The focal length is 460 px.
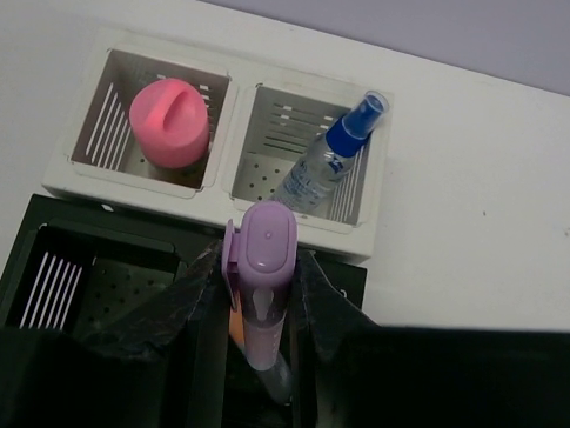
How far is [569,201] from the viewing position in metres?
0.437

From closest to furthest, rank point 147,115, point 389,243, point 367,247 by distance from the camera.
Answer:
point 147,115 < point 367,247 < point 389,243

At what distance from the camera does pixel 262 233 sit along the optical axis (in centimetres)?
12.4

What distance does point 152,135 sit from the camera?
0.239 m

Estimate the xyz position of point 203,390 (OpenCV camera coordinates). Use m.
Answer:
(-0.018, 0.040, 0.104)

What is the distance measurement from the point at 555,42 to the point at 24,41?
47.4cm

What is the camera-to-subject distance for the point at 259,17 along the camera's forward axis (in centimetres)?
44.5

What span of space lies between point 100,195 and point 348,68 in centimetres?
28.4

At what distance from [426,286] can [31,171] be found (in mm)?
345

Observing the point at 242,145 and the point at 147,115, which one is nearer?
the point at 147,115

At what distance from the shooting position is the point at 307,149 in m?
0.311

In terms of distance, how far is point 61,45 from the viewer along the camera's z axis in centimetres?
41.0

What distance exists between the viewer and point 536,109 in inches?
18.08

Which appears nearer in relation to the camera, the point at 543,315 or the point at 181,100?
the point at 181,100

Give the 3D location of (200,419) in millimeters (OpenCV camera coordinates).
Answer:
(-19, 45, 102)

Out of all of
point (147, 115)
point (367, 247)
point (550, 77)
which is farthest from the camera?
point (550, 77)

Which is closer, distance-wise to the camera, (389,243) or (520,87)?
(389,243)

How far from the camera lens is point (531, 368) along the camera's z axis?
33 mm

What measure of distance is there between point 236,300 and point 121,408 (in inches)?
3.49

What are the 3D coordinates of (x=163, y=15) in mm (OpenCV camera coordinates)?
(-115, -188, 432)

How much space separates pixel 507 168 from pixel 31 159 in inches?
16.78

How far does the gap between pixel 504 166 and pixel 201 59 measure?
30.8 cm

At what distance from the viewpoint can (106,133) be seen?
0.297 m
